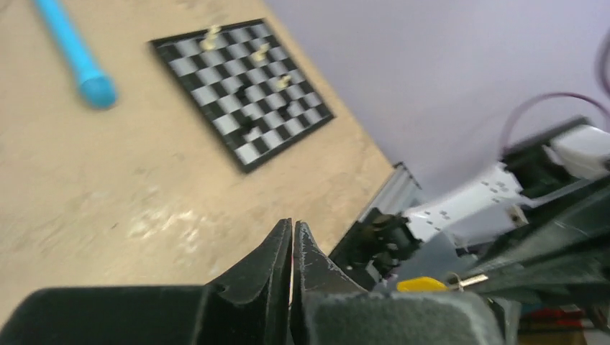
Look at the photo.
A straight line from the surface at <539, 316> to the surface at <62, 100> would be two hundred eighty-four centimetres long.
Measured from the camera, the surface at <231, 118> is sixty-two centimetres away.
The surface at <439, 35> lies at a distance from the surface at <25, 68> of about seventy-seven centimetres.
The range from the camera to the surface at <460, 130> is seventy-six centimetres.
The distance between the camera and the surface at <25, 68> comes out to forty-seven centimetres.
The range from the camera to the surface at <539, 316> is two hundred fifteen centimetres.
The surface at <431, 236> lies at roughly fifty-eight centimetres from the camera.
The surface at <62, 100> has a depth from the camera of forty-eight centimetres.
